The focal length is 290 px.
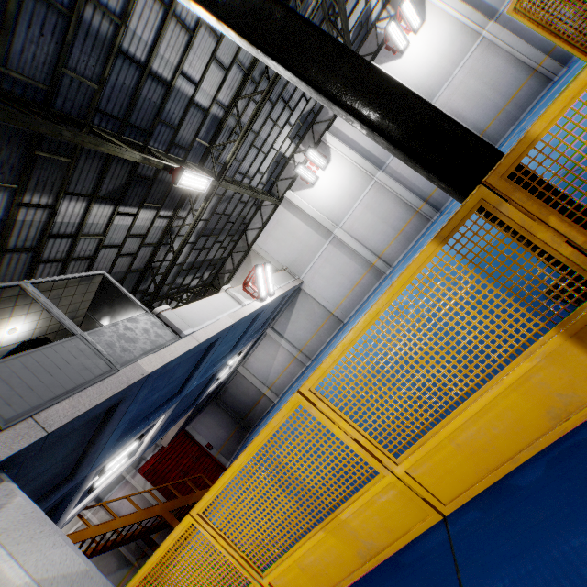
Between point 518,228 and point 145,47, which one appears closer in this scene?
point 518,228

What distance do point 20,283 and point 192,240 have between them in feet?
30.6

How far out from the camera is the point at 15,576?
341 centimetres

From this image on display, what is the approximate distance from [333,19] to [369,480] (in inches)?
659

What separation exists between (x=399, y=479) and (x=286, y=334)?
60.1ft

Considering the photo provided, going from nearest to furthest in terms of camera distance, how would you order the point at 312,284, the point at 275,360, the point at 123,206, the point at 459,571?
the point at 459,571, the point at 123,206, the point at 312,284, the point at 275,360

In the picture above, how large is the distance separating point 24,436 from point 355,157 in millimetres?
17622

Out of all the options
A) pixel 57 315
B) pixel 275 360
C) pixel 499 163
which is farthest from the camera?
pixel 275 360

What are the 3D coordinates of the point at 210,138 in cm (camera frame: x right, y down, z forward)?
(-320, -596, 1132)

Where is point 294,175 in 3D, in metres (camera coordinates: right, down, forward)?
(0.09, -7.28, 18.14)

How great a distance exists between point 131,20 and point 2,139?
3.86m

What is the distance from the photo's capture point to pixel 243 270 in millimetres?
20578

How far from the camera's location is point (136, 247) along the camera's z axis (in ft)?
39.3

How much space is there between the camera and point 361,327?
221cm

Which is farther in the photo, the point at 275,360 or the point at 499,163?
the point at 275,360

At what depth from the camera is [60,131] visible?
5.86 m

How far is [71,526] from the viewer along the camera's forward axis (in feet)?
42.1

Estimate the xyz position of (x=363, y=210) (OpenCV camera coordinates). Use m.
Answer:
(4.17, -4.93, 17.44)

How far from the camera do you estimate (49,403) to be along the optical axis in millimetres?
4852

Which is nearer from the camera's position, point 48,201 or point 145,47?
point 145,47

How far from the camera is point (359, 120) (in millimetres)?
2850

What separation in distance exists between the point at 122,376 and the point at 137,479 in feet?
44.2

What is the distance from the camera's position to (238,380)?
73.6ft
